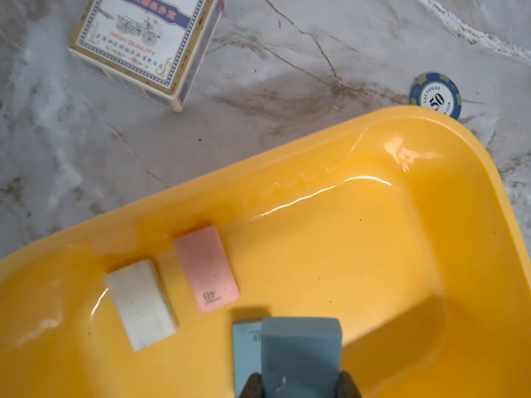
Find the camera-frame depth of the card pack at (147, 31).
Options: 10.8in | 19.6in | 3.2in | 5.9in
5.9in
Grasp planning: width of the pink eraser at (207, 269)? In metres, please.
0.024m
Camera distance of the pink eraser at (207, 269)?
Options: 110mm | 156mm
156mm
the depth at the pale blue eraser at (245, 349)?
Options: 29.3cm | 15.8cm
15.8cm
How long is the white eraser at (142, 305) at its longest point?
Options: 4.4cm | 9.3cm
4.4cm
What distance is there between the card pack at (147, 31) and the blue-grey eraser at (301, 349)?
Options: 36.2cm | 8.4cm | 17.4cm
17.4cm
